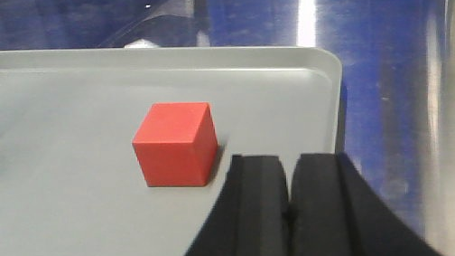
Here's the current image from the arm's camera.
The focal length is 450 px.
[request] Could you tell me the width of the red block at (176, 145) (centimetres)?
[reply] 5.4 cm
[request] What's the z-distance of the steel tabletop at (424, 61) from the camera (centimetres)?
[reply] 35.7 cm
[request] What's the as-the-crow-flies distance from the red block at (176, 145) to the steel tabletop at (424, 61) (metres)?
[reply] 0.208 m
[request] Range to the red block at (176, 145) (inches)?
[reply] 9.7 in
